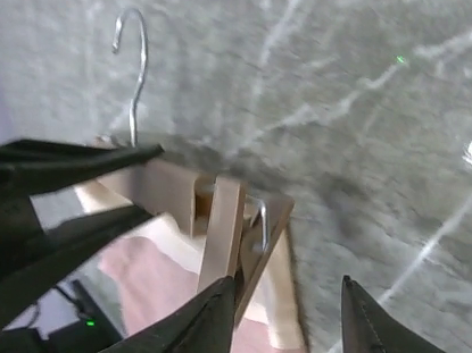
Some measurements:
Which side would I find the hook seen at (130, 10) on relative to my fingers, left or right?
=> left
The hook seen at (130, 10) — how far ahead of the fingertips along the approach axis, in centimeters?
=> 19.4
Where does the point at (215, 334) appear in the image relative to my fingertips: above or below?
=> below
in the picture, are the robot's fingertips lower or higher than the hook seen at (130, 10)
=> lower
